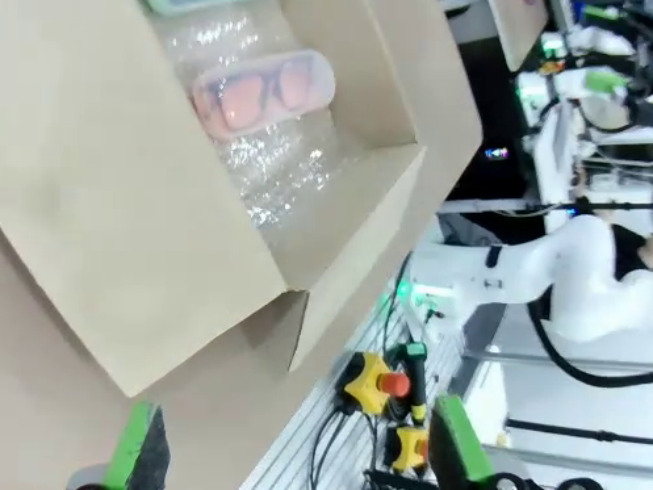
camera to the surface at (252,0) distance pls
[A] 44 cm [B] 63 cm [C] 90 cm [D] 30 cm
[A]
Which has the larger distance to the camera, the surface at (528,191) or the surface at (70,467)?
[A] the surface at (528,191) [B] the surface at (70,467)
[A]
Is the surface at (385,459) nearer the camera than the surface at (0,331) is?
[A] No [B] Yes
[A]
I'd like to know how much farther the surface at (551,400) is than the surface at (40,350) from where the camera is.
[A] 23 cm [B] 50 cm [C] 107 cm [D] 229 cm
[D]
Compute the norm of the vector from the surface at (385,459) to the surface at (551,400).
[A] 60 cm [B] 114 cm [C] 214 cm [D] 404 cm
[C]
